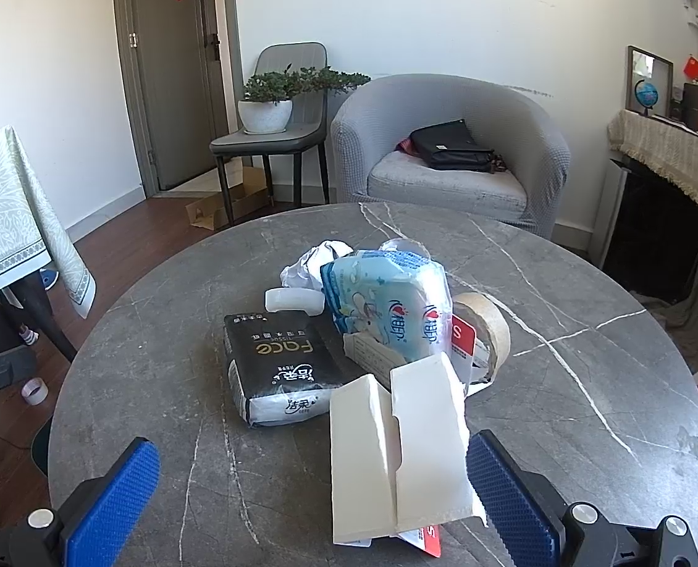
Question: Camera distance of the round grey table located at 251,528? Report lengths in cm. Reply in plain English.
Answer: Relative to the camera, the round grey table located at 251,528 sits at a depth of 13.5 cm.

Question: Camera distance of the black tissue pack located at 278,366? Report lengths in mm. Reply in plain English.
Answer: The black tissue pack located at 278,366 is at a depth of 181 mm.

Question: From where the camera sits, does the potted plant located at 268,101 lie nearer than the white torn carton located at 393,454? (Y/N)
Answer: N

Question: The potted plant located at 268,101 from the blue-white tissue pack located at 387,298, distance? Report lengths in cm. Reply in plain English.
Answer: As the crow flies, the potted plant located at 268,101 to the blue-white tissue pack located at 387,298 is 133.1 cm.

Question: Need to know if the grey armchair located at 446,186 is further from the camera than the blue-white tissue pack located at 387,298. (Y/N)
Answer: Y

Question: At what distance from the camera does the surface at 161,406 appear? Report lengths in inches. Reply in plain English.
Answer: The camera sees the surface at 161,406 at a depth of 7.5 in.

